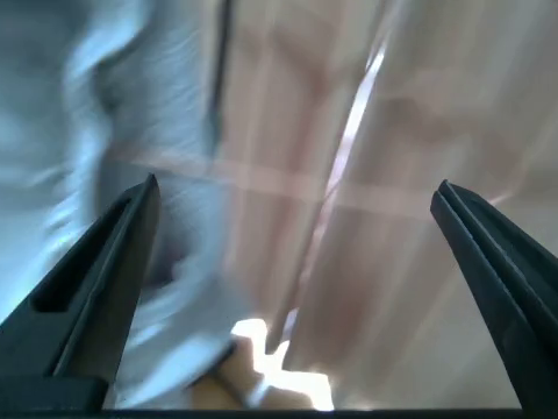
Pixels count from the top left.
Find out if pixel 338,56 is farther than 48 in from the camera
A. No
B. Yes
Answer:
A
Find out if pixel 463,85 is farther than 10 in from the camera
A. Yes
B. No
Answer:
A
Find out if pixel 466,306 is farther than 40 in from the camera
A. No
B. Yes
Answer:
A
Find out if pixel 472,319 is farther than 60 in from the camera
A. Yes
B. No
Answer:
B
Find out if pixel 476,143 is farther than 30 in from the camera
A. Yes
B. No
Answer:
B
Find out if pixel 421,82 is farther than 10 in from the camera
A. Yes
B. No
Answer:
A
